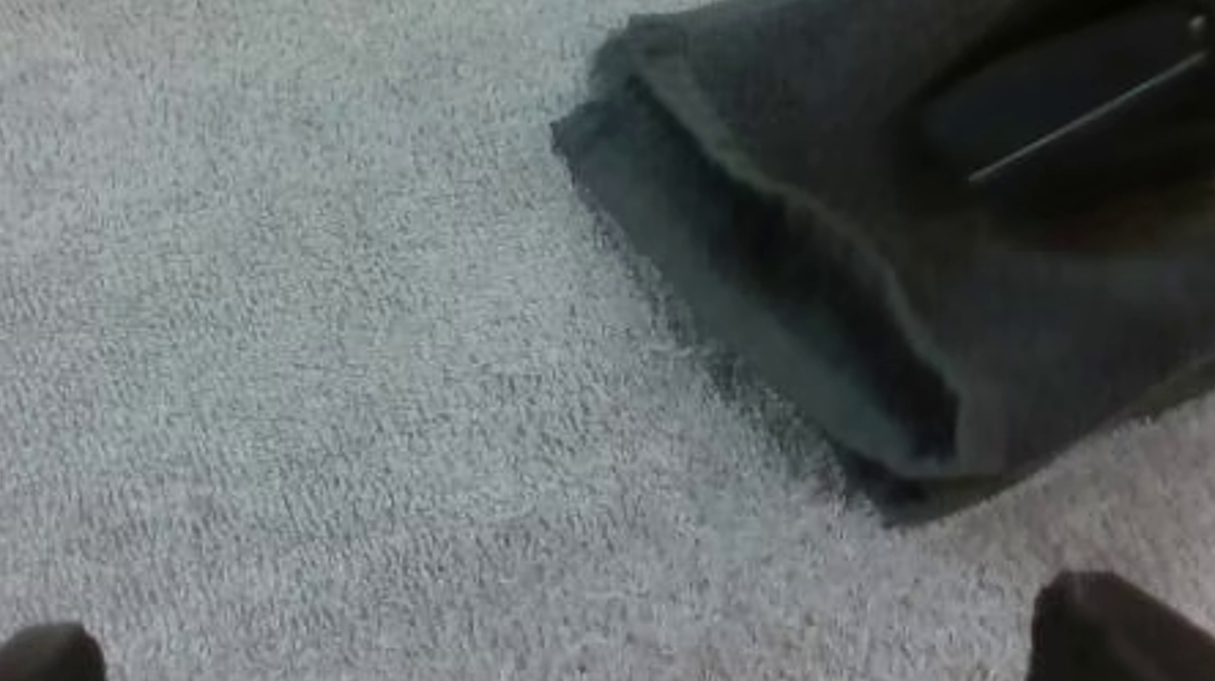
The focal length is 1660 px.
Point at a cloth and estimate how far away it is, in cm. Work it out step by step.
Pixel: (956, 340)
Edge pixels: (726, 2), (1121, 420)
Span in pixels = √((1121 - 726)² + (420 - 2)²) = 575 px
True span ≈ 12.0 cm
Distance = focal length × true span / span in pixels = 1660 × 12.0 / 575 = 34.6 cm
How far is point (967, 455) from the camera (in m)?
0.316
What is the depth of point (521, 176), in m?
0.334
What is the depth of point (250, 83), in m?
0.333
